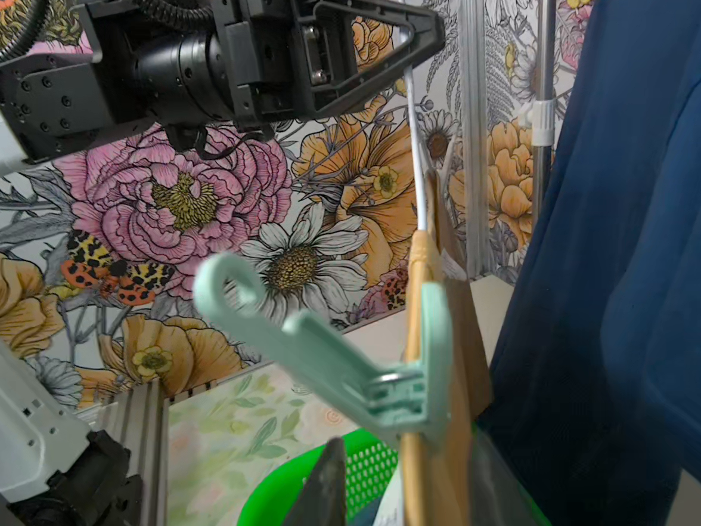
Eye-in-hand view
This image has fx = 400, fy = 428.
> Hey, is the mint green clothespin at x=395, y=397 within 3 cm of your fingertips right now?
yes
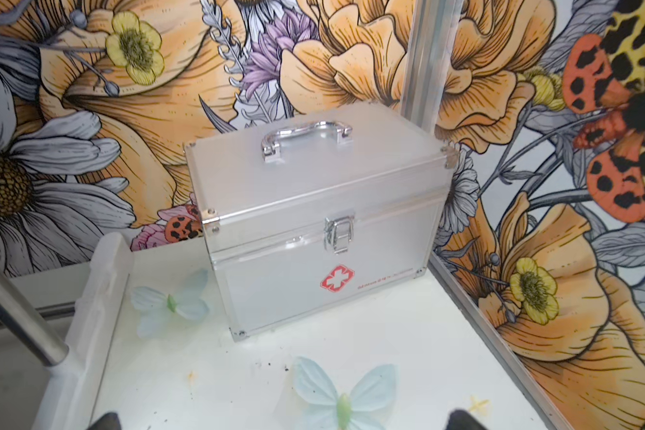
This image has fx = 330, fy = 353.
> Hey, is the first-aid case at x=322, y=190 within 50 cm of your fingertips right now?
yes
